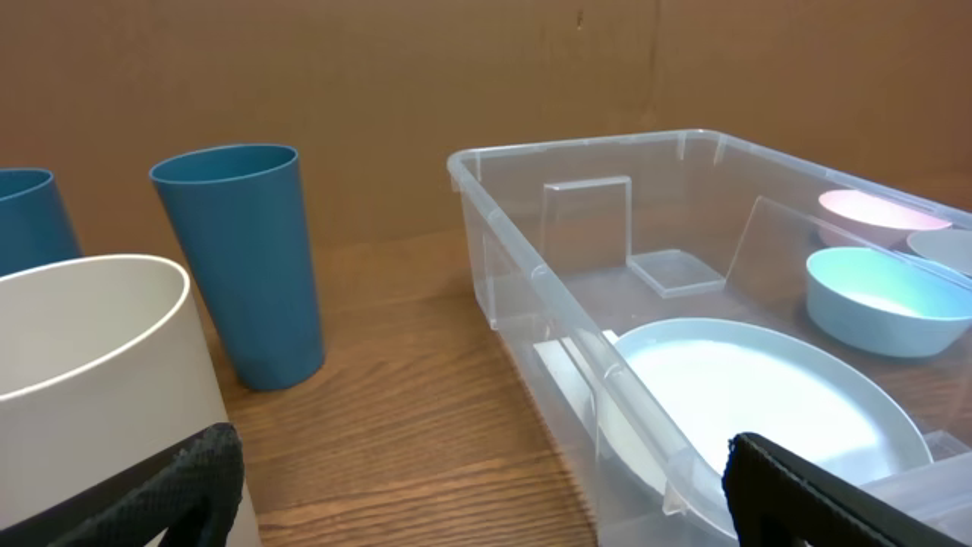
If a tool sits on the right side of the blue cup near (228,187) in the camera's view and pushes it sideways, will the blue cup move away from the gripper?
[A] no [B] yes
[B] yes
If you guide a person sharing the camera's view toward the bowl near (883,304) by clock directions, with 12 straight ahead, is it closer to 9 o'clock or 3 o'clock?
[A] 9 o'clock [B] 3 o'clock
[B] 3 o'clock
